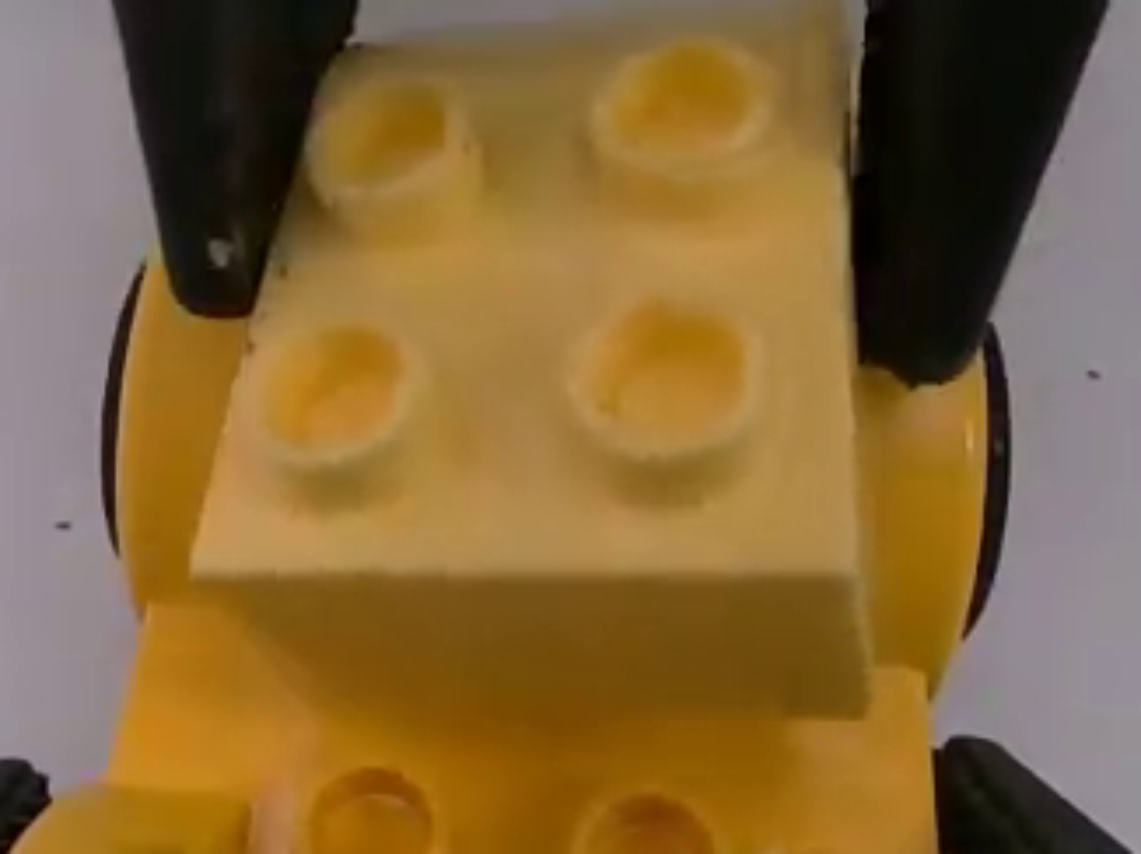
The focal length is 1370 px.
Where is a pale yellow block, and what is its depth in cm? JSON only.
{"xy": [533, 470], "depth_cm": 6.8}
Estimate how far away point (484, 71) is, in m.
0.079
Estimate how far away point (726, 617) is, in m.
0.068
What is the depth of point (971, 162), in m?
0.069
